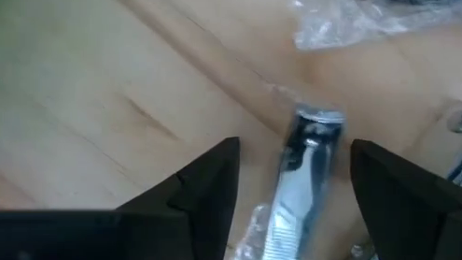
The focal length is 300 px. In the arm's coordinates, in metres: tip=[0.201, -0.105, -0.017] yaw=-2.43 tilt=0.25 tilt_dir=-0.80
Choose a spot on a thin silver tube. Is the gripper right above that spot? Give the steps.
Thin silver tube: at (308, 160)
Spot straight below the gripper: (295, 148)
Gap right in the picture: about 0.005 m
Gap up in the picture: about -0.004 m
Picture right, in the arm's axes = (cos(yaw), sin(yaw)) = (cos(-2.43), sin(-2.43)) = (-0.757, -0.653)
Picture up, in the arm's axes = (-sin(yaw), cos(yaw)) = (0.653, -0.757)
Move = gap right * picture right + gap up * picture up = 0.005 * (-0.757, -0.653) + (-0.004) * (0.653, -0.757) = (-0.006, 0.000) m
New position = tip + move = (0.201, -0.105) + (-0.006, 0.000) = (0.195, -0.105) m
Length of the move = sqrt((-0.006)^2 + 0.000^2) = 0.006 m
Lined up (within 0.02 m)? 0.006 < 0.02, so yes
